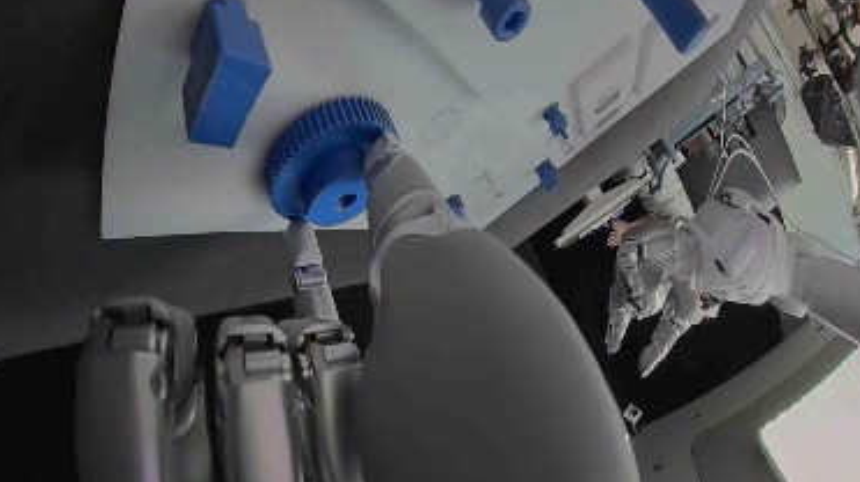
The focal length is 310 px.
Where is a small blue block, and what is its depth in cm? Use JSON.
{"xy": [230, 66], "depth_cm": 5.2}
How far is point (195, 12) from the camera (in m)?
0.058
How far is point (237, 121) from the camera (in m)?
0.063
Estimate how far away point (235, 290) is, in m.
0.210
